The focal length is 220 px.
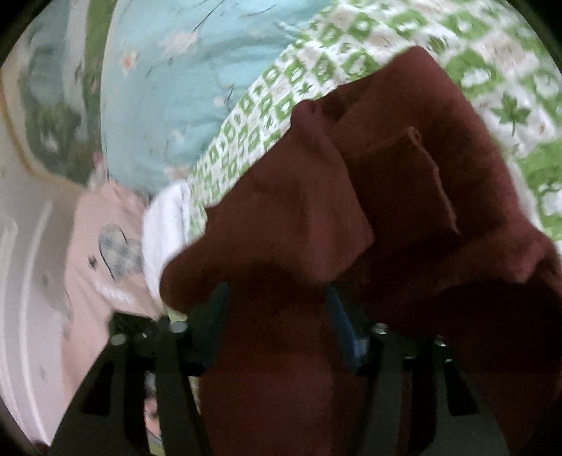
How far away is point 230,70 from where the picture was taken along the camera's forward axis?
1.028 feet

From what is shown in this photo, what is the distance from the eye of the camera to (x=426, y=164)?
8.0cm

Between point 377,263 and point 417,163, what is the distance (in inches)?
2.18

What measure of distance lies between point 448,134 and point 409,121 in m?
0.029

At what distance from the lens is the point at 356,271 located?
11.2 cm

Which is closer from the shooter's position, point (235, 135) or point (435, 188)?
point (435, 188)

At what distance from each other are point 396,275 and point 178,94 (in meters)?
0.479

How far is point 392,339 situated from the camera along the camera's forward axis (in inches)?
2.68

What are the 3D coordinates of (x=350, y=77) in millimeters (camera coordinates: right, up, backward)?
(75, 160, -173)

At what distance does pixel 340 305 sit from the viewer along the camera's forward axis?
0.093m

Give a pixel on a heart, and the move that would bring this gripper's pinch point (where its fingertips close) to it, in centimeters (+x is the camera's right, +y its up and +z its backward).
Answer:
[105,246], offset (-60.0, -1.4, -44.6)

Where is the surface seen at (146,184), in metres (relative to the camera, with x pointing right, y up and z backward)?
(-0.466, 0.166, -0.650)

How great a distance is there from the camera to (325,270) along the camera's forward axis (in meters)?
0.114

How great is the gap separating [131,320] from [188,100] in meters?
0.435

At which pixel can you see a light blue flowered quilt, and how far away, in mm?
[169,88], 330 mm

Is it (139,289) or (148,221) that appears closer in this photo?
(139,289)

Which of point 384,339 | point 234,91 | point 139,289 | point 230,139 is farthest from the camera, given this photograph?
point 139,289

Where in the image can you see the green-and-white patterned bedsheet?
[351, 42]

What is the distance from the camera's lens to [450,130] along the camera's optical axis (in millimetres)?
75

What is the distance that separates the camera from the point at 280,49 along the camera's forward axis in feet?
0.896
